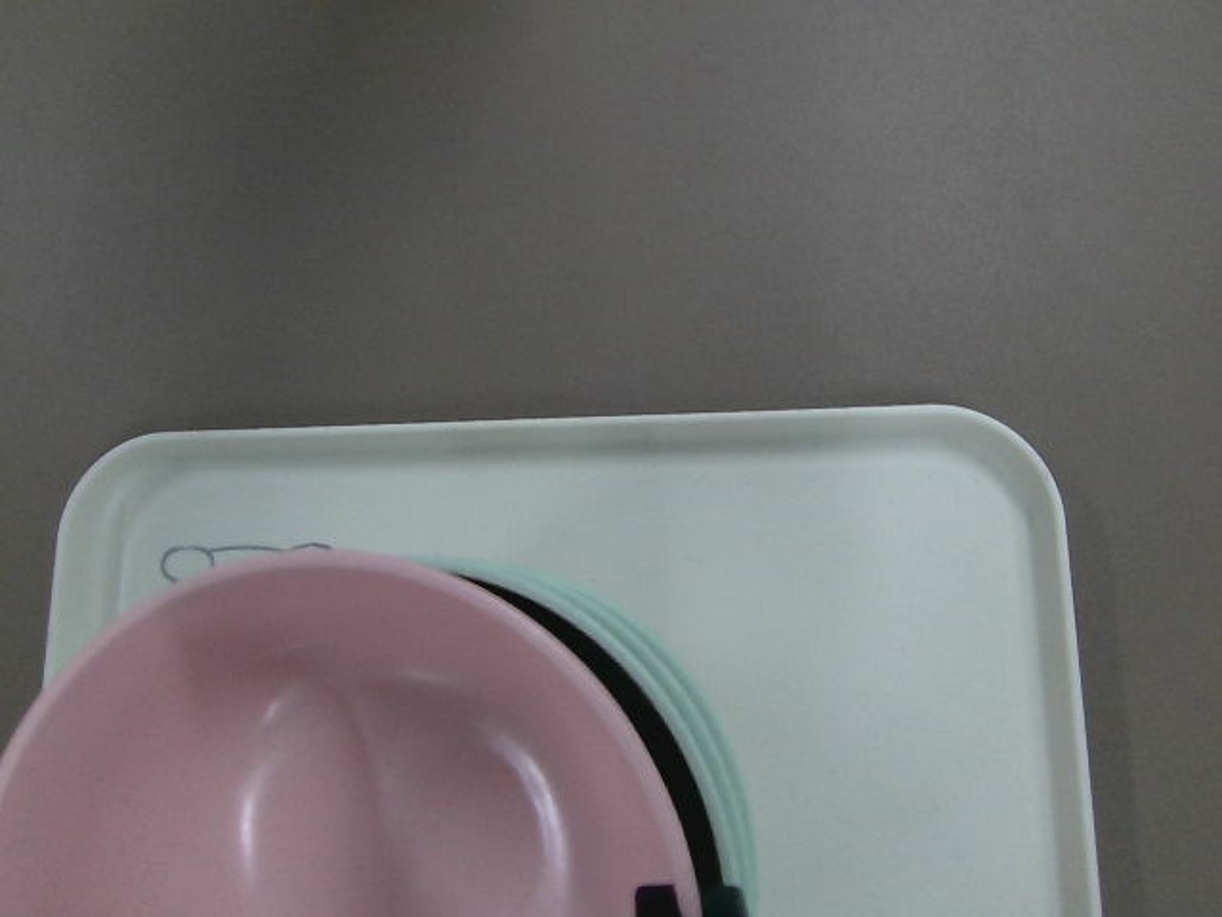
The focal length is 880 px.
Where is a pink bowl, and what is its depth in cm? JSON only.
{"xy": [342, 763], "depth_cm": 21.8}
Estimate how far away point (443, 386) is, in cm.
28.8
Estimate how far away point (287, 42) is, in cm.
31.8
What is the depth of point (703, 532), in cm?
26.8
